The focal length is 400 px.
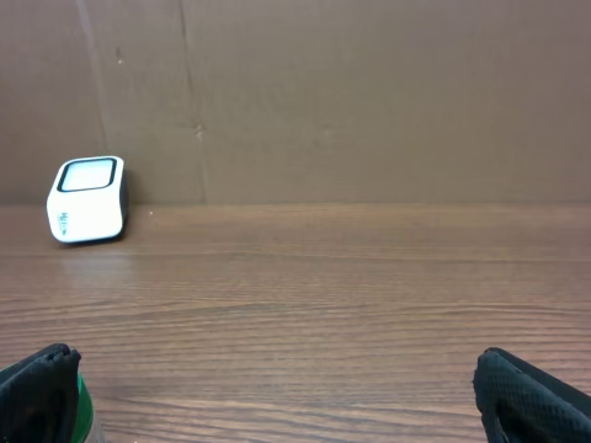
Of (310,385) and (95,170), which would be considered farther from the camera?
(95,170)

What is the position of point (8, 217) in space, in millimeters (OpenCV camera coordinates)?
(-453, -7, 612)

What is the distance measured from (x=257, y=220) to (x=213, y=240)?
0.078 meters

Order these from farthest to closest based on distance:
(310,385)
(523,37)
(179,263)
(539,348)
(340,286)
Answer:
(523,37), (179,263), (340,286), (539,348), (310,385)

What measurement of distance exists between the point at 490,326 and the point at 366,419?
15.9 centimetres

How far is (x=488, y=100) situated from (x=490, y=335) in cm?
33.7

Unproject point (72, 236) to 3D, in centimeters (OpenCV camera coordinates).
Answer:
(-28.9, 2.0, 50.6)

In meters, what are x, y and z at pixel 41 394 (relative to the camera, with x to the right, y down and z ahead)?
(-0.051, 0.034, 0.077)

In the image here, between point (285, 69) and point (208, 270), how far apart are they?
0.949 ft

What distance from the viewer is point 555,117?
1.805 feet

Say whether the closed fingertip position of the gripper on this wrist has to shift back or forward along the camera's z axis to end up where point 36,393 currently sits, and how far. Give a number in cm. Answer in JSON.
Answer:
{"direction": "back", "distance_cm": 1.9}

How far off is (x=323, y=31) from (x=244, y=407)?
453 mm

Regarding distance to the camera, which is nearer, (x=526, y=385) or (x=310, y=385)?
(x=526, y=385)

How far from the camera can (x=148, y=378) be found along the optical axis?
32.0cm

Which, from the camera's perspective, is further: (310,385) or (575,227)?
(575,227)

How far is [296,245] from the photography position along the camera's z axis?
1.664 ft

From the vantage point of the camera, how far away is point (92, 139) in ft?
1.986

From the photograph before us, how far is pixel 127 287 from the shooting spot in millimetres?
435

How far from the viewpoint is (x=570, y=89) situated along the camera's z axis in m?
0.533

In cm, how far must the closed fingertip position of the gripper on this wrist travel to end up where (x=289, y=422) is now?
21.7

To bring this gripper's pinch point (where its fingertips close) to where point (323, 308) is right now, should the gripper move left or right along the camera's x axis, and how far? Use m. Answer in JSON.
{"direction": "right", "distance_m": 0.030}

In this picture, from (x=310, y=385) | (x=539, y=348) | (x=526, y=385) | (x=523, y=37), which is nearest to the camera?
(x=526, y=385)

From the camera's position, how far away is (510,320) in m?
0.374

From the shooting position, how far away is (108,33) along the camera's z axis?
1.754 ft

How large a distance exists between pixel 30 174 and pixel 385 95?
1.886 ft

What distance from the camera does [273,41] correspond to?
20.78 inches

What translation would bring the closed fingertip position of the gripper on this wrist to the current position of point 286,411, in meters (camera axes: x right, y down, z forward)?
(-0.004, 0.104, 0.196)
